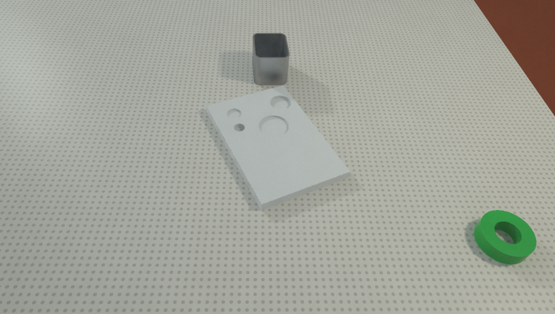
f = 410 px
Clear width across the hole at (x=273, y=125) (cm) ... 4.5 cm
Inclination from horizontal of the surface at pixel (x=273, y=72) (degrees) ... 90 deg
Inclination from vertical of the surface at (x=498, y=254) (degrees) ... 1 deg
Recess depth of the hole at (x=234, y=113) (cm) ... 0.3 cm
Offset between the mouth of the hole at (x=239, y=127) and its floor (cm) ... 0.7 cm
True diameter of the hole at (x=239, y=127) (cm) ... 1.6 cm
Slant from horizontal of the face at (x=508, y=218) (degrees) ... 1 deg
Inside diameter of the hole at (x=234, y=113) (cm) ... 2.2 cm
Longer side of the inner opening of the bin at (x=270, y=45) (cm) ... 6.9 cm
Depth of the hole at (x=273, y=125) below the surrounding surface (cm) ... 0.3 cm
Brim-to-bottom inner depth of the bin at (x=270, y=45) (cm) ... 5.3 cm
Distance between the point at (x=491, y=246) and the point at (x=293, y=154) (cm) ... 27.1 cm
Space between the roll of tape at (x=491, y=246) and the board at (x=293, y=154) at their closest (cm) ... 17.1 cm
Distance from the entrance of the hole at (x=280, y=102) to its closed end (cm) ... 0.5 cm
